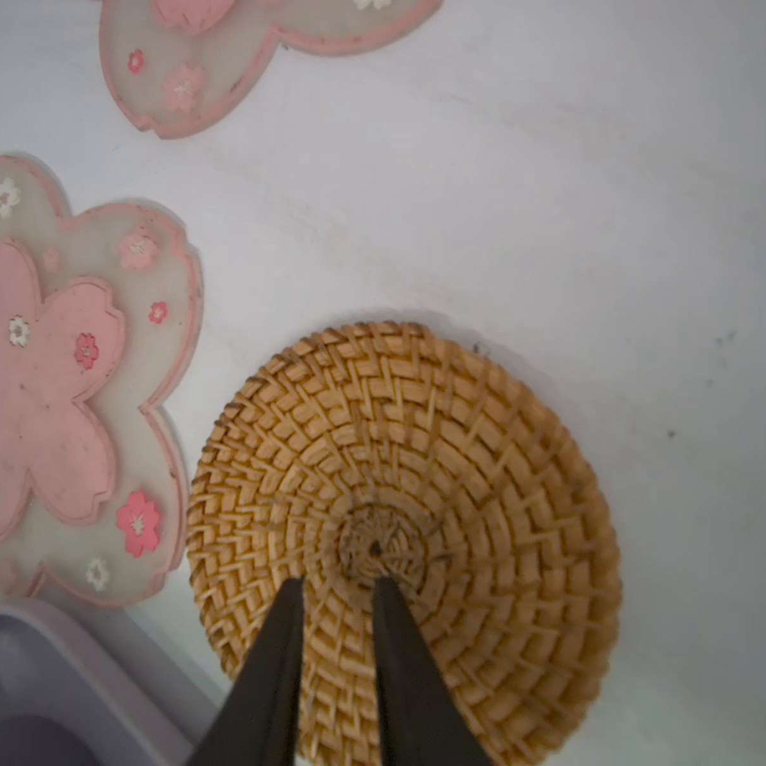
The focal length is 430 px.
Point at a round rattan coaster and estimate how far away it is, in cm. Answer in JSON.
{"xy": [386, 456], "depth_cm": 10.6}
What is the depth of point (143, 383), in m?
0.135
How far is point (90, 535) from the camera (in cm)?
14.0
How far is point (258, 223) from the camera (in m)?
0.123
